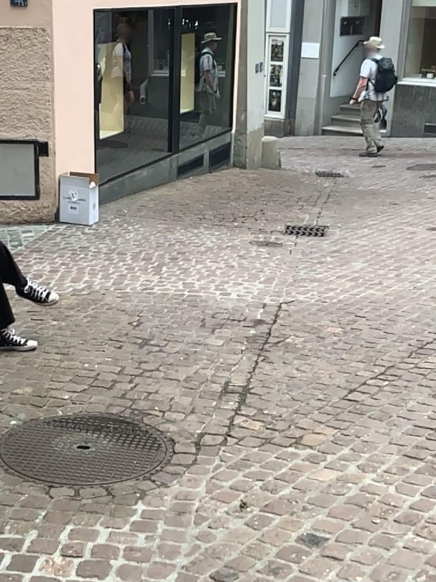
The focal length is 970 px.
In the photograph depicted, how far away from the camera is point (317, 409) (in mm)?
4330

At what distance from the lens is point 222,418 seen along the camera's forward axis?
4.25 m

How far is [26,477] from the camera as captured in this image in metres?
3.61

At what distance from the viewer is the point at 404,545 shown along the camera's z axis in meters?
3.09

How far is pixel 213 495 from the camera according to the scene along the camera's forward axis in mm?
3507

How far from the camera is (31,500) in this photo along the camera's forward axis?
342cm
